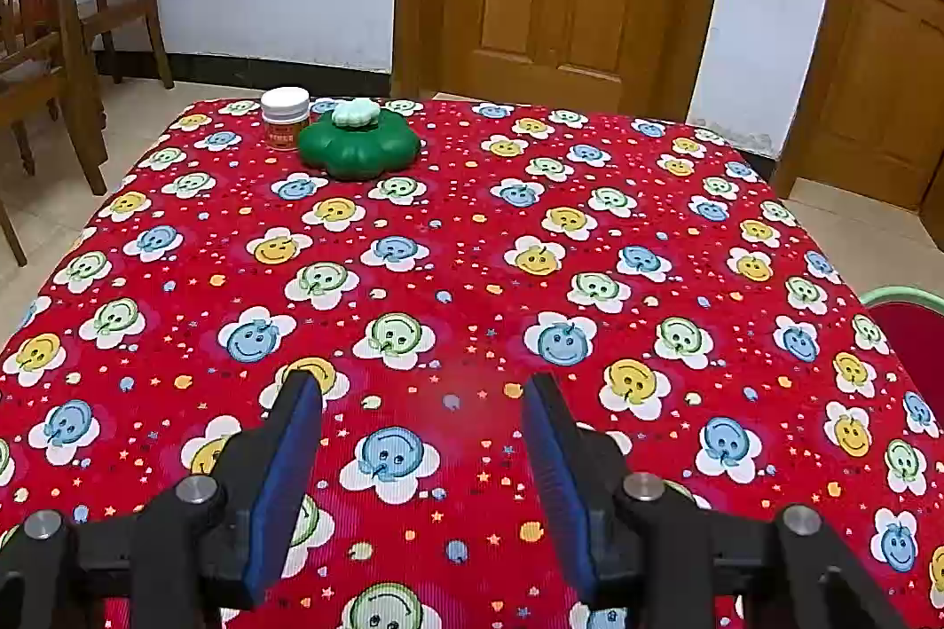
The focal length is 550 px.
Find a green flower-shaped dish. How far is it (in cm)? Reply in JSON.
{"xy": [378, 147], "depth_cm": 40.4}
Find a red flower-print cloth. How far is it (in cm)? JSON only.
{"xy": [619, 255], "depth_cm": 34.0}
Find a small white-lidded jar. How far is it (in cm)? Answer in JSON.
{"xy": [284, 104], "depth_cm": 41.7}
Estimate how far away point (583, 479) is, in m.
0.081
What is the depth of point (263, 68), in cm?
192.1
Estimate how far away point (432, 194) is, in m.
0.388
